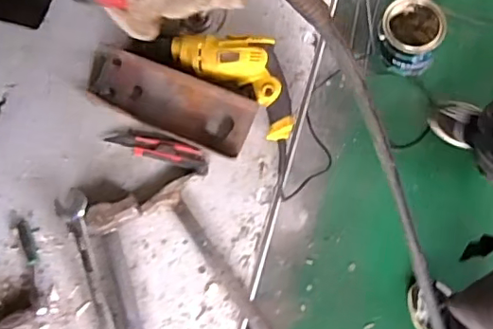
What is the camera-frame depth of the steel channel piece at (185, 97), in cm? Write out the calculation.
Edges: (91, 69), (248, 132)
Physical size across the line of sight ≈ 28.0 cm
Size in the image = √((248 − 91)² + (132 − 69)²) = 169 px
Focal length ≈ 550 px
Depth = focal length × physical size / size in the image = 550 × 28.0 / 169 = 91.1 cm
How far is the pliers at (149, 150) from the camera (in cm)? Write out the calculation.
Edges: (105, 135), (208, 166)
Physical size across the line of sight ≈ 17.4 cm
Size in the image = √((208 − 105)² + (166 − 135)²) = 108 px
Depth = focal length × physical size / size in the image = 550 × 17.4 / 108 = 88.6 cm
